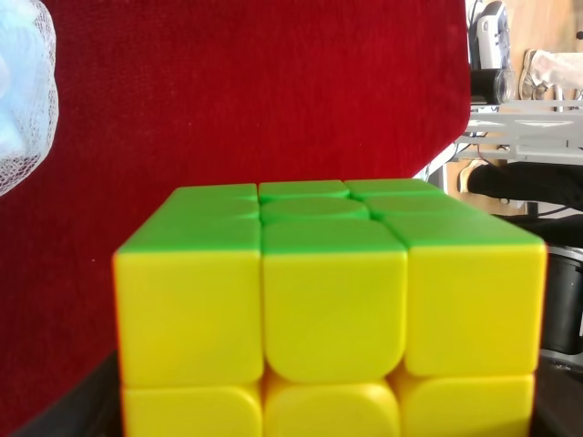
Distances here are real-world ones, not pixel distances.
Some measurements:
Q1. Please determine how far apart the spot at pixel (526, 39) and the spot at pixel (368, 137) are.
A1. 2400 mm

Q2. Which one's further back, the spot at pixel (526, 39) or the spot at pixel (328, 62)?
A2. The spot at pixel (526, 39)

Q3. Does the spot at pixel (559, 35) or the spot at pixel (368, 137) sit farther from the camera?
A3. The spot at pixel (559, 35)

